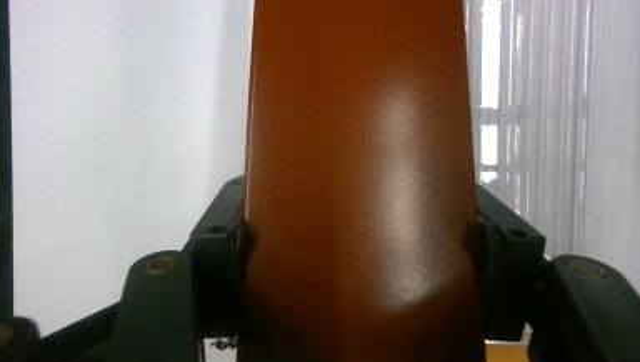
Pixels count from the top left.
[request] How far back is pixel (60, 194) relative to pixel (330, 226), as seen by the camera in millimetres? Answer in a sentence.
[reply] Pixel (60, 194) is farther from the camera than pixel (330, 226) by 130 millimetres.
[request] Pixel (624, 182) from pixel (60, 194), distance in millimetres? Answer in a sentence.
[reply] In the real scene, pixel (624, 182) and pixel (60, 194) are separated by 316 millimetres, point to point.
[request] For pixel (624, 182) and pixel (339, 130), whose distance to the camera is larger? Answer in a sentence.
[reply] Of pixel (624, 182) and pixel (339, 130), the one with the larger depth is pixel (624, 182).
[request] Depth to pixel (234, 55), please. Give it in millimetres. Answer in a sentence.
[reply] Relative to the camera, pixel (234, 55) sits at a depth of 204 millimetres.
